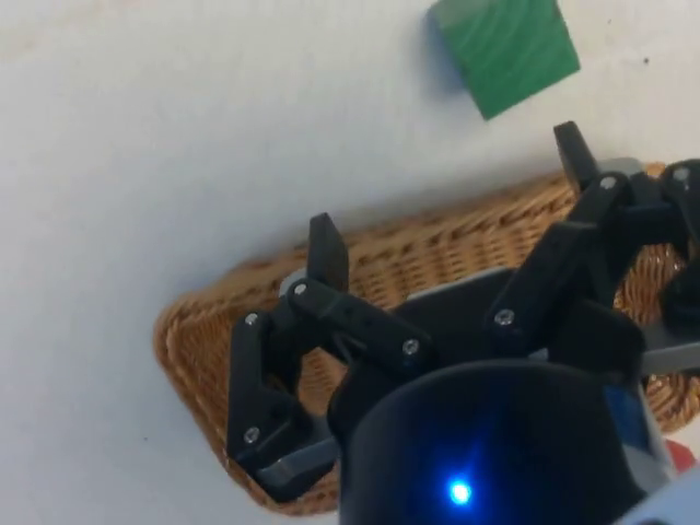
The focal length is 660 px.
Q: Verify: the green block at 503,45 has smaller depth from the camera than the surface at 231,54.
A: yep
Q: How far does the camera sit from the surface at 30,153?
A: It's 37 cm away.
Q: Tell me which of the surface at 177,294 and the surface at 622,54 sits nearer to the lens.
A: The surface at 622,54, by the look of it.
Q: please estimate depth for the surface at 190,426
A: 48 cm or so.
Q: If I'm looking through this camera, how far away is the surface at 212,457?
A: Depth: 50 cm.
Q: In three-dimensional space, how far apart are the green block at 503,45 and the surface at 113,114?
A: I'd say 20 cm.
